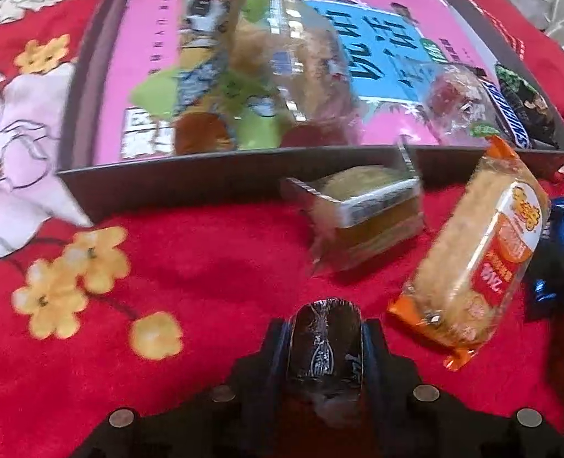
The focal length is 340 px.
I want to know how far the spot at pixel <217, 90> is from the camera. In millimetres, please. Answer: around 110 millimetres
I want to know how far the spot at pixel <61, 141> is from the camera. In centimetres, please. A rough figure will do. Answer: around 10 centimetres
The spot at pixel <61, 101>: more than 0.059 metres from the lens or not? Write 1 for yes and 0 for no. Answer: 1
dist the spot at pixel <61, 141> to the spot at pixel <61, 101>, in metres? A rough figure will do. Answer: around 0.06 metres
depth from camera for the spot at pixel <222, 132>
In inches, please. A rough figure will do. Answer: around 5 inches
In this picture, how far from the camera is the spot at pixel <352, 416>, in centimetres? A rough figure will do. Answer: around 9 centimetres
